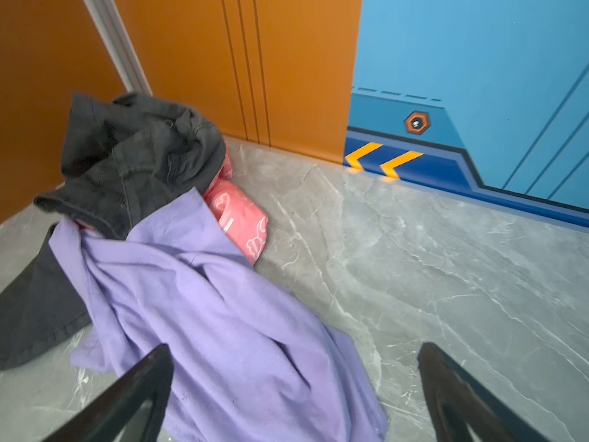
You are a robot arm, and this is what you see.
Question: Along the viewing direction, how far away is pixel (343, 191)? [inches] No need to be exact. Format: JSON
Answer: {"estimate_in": 20}

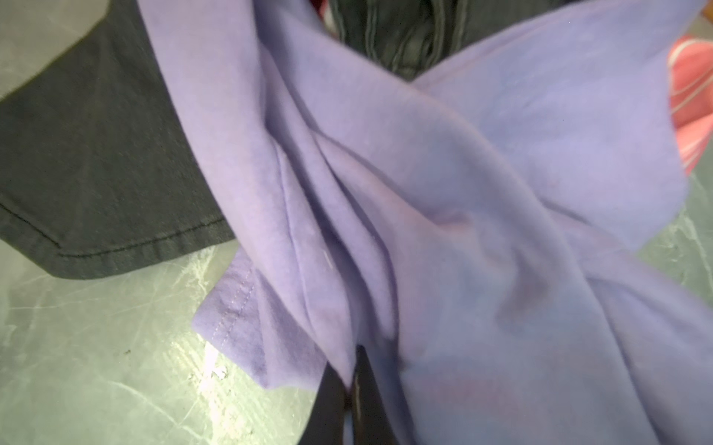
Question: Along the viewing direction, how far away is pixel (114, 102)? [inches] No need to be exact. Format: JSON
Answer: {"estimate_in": 5}

